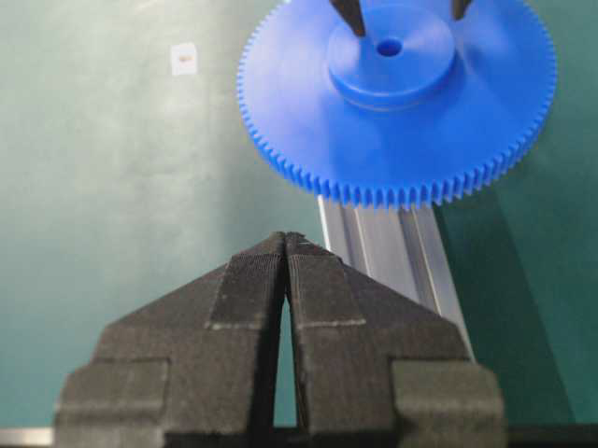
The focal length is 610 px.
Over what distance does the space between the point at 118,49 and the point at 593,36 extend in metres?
0.337

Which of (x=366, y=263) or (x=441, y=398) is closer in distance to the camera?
(x=441, y=398)

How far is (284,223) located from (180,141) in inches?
3.89

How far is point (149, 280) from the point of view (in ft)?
1.148

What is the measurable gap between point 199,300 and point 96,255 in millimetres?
276

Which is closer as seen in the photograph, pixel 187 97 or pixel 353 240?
pixel 353 240

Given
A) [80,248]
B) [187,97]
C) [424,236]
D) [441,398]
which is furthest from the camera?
[187,97]

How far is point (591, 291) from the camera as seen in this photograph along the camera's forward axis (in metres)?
0.314

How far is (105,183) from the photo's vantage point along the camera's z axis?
39.1 centimetres

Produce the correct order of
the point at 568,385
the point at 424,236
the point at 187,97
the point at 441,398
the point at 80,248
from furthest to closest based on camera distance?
the point at 187,97
the point at 80,248
the point at 424,236
the point at 568,385
the point at 441,398

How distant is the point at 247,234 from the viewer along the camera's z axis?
0.358 metres

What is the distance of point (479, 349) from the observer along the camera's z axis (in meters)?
0.305

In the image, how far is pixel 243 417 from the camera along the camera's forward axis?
76 mm

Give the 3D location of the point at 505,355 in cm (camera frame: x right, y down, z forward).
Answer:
(10.4, 6.1, 30.2)

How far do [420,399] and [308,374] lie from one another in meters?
0.016

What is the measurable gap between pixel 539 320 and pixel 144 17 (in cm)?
36.1

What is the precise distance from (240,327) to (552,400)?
9.50 inches

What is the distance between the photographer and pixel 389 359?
0.084m

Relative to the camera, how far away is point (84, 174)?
0.398 meters

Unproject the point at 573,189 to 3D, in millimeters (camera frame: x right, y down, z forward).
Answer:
(159, -25, 347)

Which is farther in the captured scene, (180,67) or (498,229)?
(180,67)

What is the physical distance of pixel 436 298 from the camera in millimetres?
306

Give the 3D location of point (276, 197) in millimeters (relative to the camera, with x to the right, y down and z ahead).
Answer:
(-12, -22, 369)
